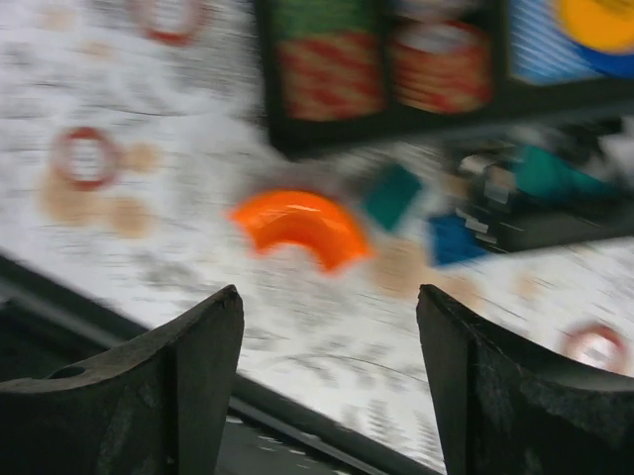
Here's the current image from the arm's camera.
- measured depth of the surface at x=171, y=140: 26.5 cm
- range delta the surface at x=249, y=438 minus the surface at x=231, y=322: 16.2 cm
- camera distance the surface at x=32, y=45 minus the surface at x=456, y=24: 7.4 cm
